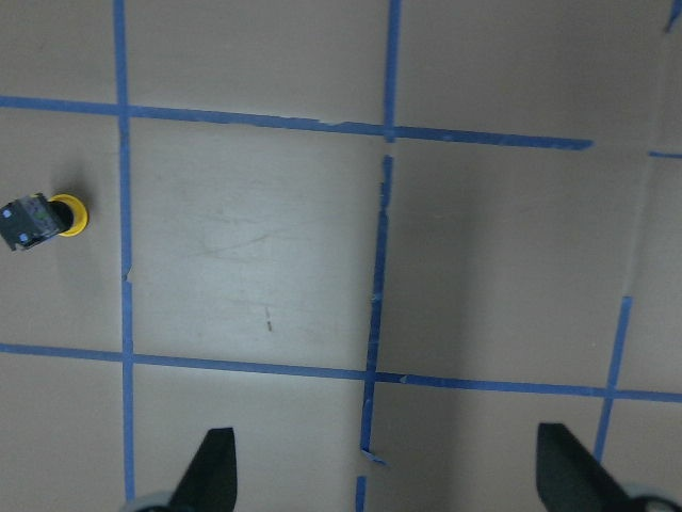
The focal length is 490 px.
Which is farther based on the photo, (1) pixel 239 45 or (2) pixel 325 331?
(2) pixel 325 331

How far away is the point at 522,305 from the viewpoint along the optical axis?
0.480 metres

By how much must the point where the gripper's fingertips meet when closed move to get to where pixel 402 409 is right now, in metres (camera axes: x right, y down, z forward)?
(0.047, 0.096, 0.341)

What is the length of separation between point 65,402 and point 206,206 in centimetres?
25.2

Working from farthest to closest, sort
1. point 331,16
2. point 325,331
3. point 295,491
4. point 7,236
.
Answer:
point 295,491, point 325,331, point 331,16, point 7,236

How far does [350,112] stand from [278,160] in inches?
3.07

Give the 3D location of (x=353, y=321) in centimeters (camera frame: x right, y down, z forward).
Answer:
(0.9, 6.2, 48.4)

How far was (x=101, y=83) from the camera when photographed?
17.36 inches

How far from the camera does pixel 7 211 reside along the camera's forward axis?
390 millimetres

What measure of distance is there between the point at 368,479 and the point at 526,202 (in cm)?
32.4

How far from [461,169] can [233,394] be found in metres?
0.313

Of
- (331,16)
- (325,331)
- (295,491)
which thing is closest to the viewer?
(331,16)

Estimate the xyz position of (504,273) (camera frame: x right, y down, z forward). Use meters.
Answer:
(0.154, 0.015, 0.473)

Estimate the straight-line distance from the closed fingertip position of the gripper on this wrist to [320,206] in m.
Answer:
0.321

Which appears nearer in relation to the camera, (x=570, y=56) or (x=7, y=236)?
(x=7, y=236)

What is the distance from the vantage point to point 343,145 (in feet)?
1.478

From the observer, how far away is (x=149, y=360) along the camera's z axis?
493 mm

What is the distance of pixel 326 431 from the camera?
50.7cm

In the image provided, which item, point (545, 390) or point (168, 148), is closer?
point (168, 148)

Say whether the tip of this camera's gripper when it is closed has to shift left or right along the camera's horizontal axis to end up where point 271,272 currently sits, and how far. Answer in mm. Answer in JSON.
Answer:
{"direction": "left", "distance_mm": 82}

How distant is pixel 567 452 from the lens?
12.6cm

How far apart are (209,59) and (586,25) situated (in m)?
0.332

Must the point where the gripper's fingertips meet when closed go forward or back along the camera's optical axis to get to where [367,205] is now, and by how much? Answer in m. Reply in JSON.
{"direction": "forward", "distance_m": 0.301}

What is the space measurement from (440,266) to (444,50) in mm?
194

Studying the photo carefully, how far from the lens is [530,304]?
1.572 feet

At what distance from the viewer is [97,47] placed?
0.435 meters

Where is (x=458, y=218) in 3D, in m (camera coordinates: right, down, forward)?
(0.108, -0.037, 0.463)
